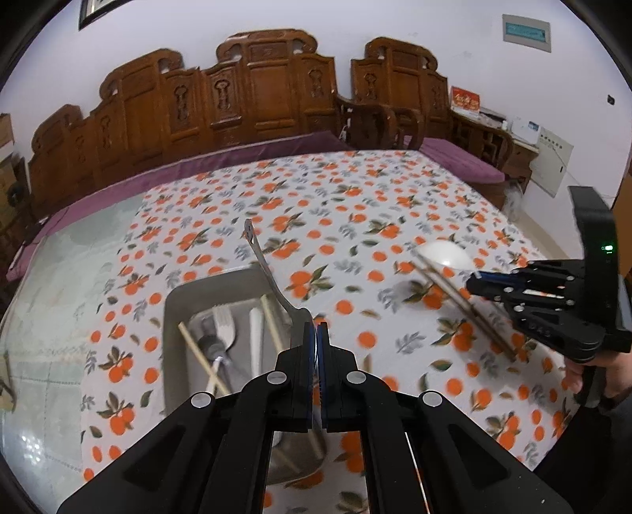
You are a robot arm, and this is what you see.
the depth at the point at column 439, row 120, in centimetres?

Maybe 122.5 centimetres.

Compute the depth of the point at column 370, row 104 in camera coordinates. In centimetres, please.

74.3 centimetres or so.

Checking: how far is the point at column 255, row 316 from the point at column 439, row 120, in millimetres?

1657 millimetres

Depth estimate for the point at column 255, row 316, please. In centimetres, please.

Close to 26.3 centimetres.

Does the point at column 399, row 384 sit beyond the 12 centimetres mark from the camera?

yes

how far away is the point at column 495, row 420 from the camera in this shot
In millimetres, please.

Somewhere near 169 millimetres.

